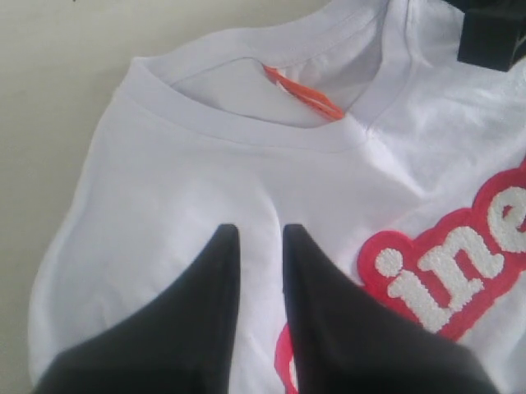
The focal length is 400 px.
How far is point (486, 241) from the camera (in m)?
0.268
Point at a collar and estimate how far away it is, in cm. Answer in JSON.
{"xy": [238, 131], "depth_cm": 22.8}
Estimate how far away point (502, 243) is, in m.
0.270
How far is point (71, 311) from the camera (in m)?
0.207
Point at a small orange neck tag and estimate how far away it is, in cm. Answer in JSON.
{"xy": [304, 92], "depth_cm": 23.7}
